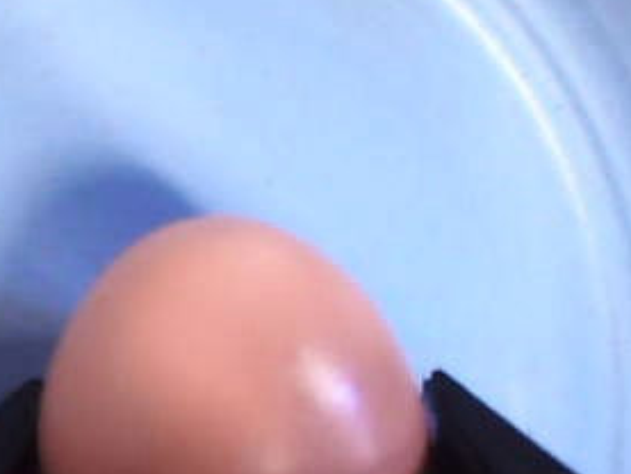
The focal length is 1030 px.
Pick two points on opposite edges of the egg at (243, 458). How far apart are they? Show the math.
True size ≈ 3.9 cm
Edges: (42, 458), (427, 458)
Size in the image = 427 - 42 = 385 px
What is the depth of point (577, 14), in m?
0.175
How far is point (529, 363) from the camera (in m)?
0.171
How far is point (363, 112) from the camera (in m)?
0.165
